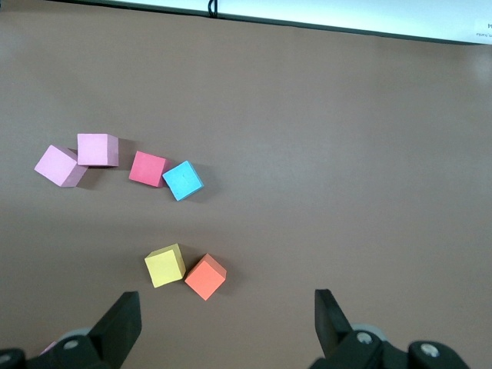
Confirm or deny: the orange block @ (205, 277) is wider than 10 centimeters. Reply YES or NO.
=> NO
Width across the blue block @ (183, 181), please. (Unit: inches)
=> Approximately 2.4 inches.
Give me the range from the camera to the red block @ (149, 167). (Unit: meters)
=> Depth: 0.595 meters.
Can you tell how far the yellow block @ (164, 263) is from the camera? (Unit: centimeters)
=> Roughly 59.4 centimeters from the viewpoint.
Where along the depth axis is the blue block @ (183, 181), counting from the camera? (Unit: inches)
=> Somewhere near 23.6 inches.
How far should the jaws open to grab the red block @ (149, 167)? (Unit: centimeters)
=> I'd put it at 6.3 centimeters.
